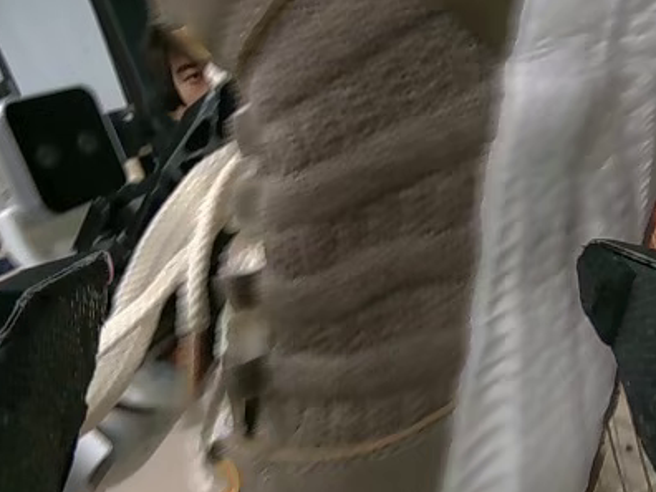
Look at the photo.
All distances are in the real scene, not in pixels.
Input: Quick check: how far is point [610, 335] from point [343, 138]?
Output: Approx. 4.8 centimeters
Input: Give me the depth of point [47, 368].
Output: Approx. 7.7 centimeters
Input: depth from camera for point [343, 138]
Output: Approx. 9.4 centimeters
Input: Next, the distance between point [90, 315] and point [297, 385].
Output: Approx. 3.7 centimeters
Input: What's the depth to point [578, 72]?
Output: Approx. 9.1 centimeters
